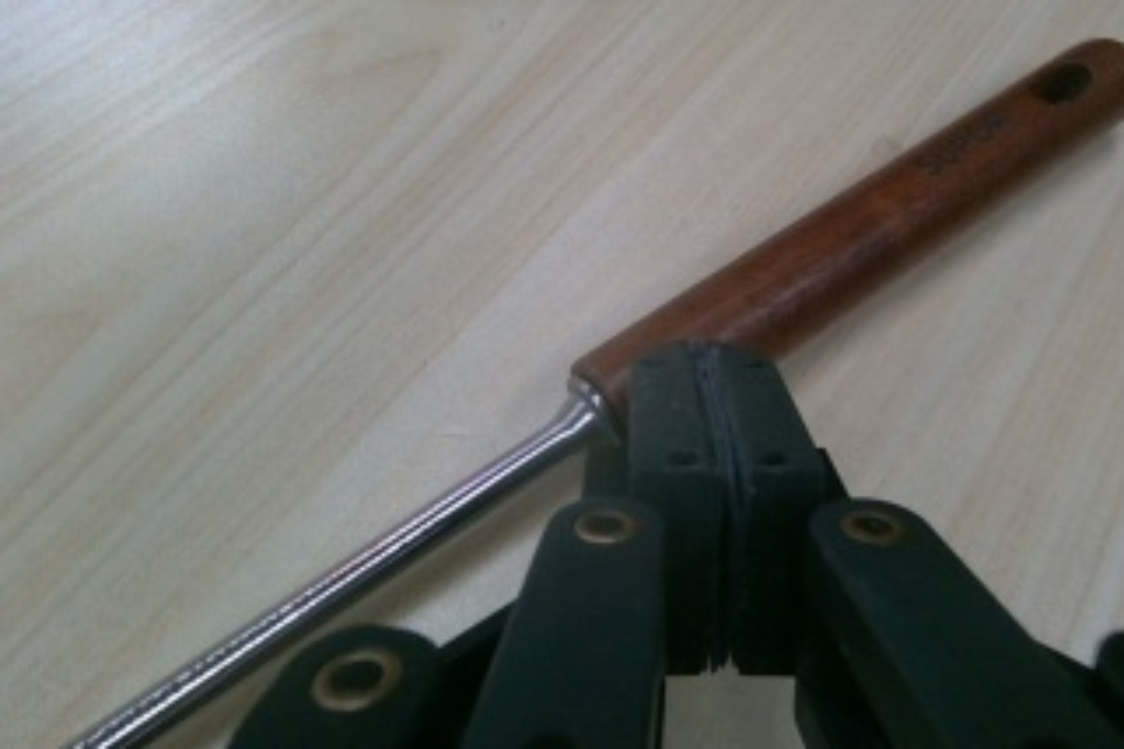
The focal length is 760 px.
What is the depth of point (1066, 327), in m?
0.136
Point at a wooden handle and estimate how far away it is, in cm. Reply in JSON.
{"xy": [786, 288], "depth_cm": 10.7}
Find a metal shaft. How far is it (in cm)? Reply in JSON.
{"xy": [166, 701], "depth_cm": 10.1}
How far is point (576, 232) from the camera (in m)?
0.140
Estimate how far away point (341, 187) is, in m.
0.143
